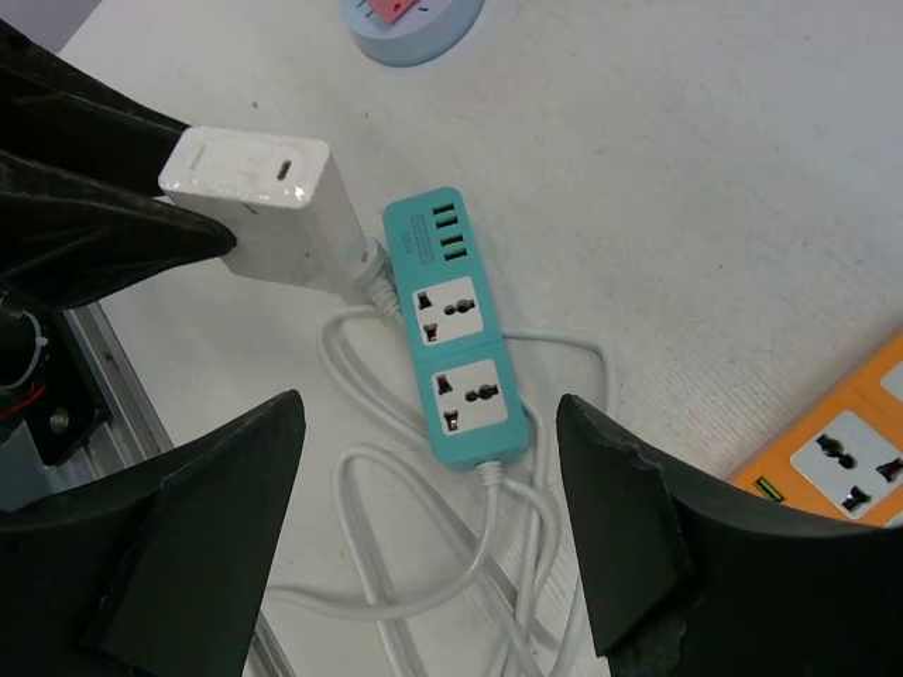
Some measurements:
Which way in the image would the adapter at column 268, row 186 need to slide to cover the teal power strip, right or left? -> right
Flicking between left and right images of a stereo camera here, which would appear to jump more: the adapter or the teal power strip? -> the adapter
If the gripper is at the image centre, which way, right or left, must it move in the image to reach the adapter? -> left
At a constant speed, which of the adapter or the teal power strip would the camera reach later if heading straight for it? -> the teal power strip
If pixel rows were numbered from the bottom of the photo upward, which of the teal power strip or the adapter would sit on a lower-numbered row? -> the teal power strip
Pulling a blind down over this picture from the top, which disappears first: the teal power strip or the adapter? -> the adapter
